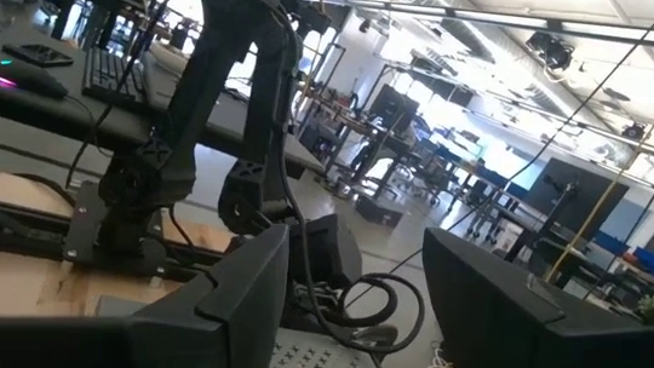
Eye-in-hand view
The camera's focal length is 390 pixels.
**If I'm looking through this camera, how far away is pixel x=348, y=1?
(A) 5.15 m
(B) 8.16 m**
A

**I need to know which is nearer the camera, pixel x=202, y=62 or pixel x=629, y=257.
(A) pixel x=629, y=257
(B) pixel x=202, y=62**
B

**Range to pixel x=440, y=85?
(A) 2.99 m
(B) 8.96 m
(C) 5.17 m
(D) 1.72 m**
C

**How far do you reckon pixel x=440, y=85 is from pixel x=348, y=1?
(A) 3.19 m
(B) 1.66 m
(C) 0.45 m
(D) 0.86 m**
B

